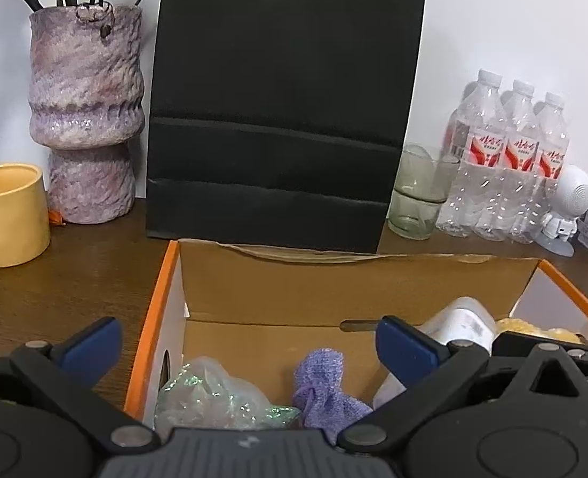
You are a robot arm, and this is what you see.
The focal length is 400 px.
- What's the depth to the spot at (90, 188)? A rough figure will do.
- Approximately 0.39 metres.
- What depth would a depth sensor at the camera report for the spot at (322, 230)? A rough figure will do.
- That's 0.42 metres.
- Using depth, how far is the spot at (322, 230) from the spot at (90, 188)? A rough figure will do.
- I'd say 0.25 metres.
